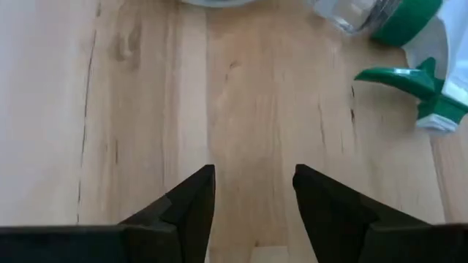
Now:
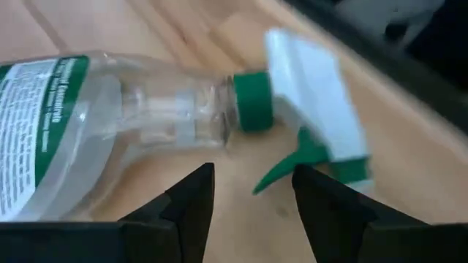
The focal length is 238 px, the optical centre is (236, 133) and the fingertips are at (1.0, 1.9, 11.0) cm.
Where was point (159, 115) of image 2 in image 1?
out of view
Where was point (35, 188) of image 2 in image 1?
out of view
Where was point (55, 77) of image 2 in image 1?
out of view
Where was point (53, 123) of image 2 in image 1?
out of view
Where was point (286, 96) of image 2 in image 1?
[443, 24]
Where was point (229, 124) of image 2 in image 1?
[371, 21]
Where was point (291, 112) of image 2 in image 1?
[439, 40]
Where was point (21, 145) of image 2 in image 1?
out of view
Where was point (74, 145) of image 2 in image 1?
out of view
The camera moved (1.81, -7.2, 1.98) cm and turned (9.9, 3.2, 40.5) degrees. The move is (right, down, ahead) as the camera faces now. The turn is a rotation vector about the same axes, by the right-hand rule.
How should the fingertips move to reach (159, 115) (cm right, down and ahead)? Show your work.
Same point in image 1: out of view, so can't triangulate
Depth by eye: about 14.0 cm
Right of the camera = (x - centre x) * depth / focal length = (159 - 236) * 14.0 / 238 = -4.5 cm
Down from the camera = (y - centre y) * depth / focal length = (115 - 133) * 14.0 / 238 = -1.1 cm
From the fingertips = (right, down, depth) - fingertips = (-4.5, -1.1, 14.0) - (1.0, 1.9, 11.0) = (-5.5, -3.0, 3.0) cm
Between the fingers? no
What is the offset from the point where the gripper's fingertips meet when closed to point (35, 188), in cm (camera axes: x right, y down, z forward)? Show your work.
Same point in image 1: out of view, so can't triangulate
Depth by eye: about 11.7 cm
Right of the camera = (x - centre x) * depth / focal length = (35 - 236) * 11.7 / 238 = -9.9 cm
Down from the camera = (y - centre y) * depth / focal length = (188 - 133) * 11.7 / 238 = 2.7 cm
From the fingertips = (right, down, depth) - fingertips = (-9.9, 2.7, 11.7) - (1.0, 1.9, 11.0) = (-10.9, 0.8, 0.7) cm
Between the fingers? no
